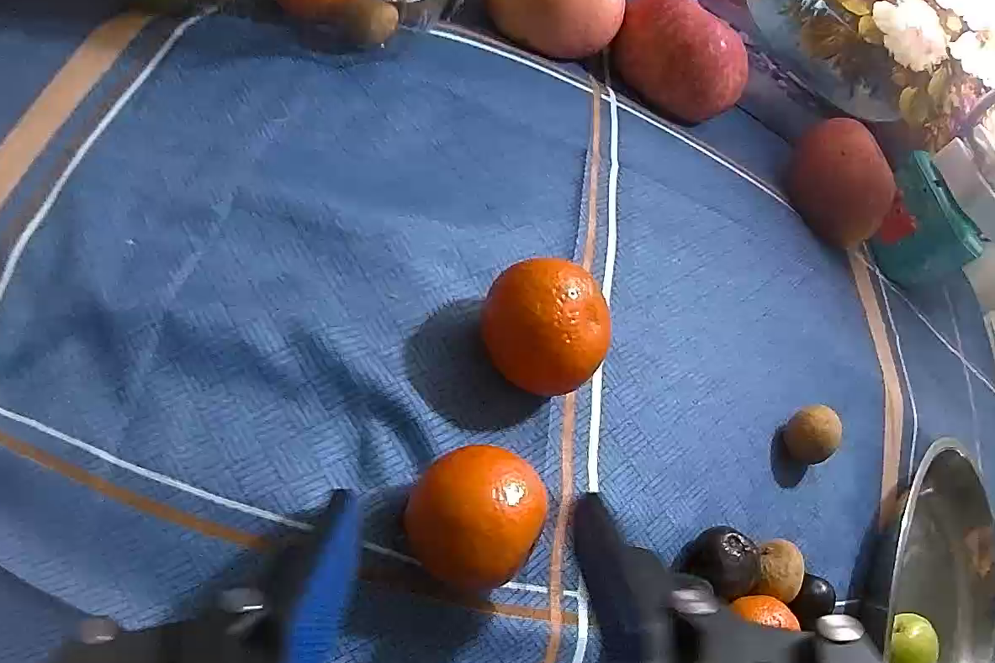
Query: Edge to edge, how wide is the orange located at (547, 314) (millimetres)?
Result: Around 36 millimetres
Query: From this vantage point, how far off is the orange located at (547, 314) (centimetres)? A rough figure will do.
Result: Around 13 centimetres
